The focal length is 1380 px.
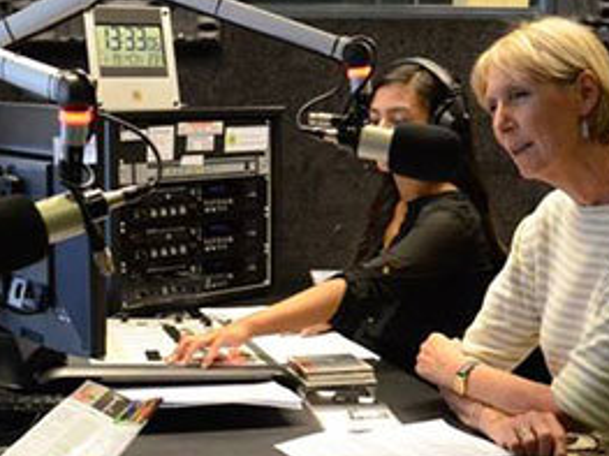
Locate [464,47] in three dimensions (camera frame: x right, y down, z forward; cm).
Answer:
(45, -50, 395)

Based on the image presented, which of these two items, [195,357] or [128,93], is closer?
[195,357]

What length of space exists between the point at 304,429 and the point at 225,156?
2.74 ft

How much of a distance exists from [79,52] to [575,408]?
2.14 metres

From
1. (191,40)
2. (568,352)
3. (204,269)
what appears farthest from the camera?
(191,40)

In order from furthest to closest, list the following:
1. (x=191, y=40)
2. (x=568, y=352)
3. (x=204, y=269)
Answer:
(x=191, y=40) > (x=204, y=269) > (x=568, y=352)

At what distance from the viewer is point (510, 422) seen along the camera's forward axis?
83.9 inches

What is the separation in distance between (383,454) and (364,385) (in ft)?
1.46

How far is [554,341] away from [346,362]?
1.33 ft

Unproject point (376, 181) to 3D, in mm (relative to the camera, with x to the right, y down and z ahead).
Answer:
(204, -130, 3985)

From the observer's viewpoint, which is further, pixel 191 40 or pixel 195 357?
pixel 191 40

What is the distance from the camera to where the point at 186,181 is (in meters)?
2.84

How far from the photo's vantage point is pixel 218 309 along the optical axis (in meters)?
3.08

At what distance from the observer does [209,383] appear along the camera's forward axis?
2360mm

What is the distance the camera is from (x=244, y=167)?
2939 millimetres

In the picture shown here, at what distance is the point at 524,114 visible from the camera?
7.51ft

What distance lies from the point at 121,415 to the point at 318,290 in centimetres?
97

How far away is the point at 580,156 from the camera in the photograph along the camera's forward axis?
229cm

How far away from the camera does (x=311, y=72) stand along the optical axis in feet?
13.0

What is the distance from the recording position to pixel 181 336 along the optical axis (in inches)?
107

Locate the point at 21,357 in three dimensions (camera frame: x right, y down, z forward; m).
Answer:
(-0.56, 0.26, 2.71)

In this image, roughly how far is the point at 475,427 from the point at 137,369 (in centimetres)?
59
